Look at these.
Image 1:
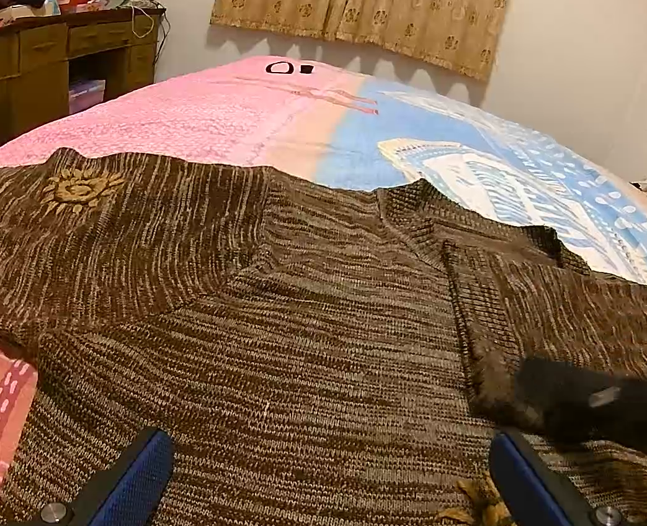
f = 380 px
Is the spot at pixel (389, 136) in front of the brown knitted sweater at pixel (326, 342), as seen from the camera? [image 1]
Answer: nope
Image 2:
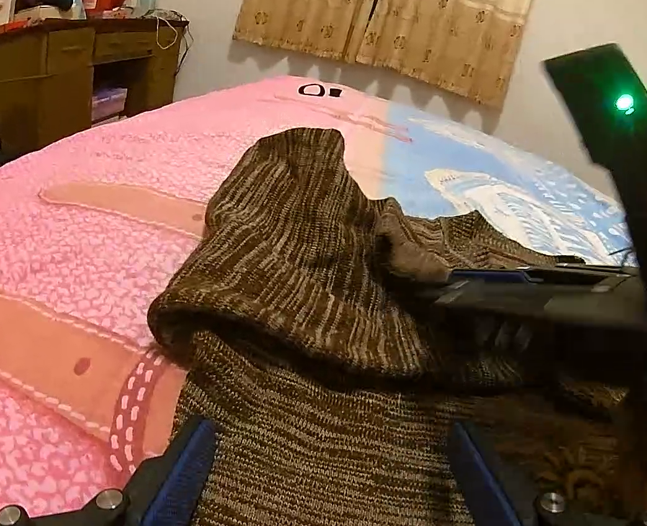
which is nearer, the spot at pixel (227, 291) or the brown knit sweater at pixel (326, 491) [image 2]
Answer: brown knit sweater at pixel (326, 491)
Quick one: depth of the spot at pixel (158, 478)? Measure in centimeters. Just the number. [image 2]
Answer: 7.0
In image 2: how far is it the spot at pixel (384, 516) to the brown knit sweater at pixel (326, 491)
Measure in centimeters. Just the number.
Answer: 1.9
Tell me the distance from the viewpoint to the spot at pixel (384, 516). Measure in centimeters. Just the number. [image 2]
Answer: 9.4
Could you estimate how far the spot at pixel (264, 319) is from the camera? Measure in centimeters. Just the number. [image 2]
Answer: 12.1
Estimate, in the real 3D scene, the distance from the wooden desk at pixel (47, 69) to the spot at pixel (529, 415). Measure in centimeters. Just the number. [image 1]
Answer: 162.0
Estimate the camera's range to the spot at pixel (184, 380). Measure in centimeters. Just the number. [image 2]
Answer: 11.5
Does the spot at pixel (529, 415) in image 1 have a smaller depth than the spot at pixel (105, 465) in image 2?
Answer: nope
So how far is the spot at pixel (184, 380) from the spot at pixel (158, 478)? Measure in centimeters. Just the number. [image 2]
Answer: 4.7
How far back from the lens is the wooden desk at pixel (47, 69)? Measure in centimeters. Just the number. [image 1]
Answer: 100.2
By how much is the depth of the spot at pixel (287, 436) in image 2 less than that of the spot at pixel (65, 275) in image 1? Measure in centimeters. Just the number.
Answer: 2.0
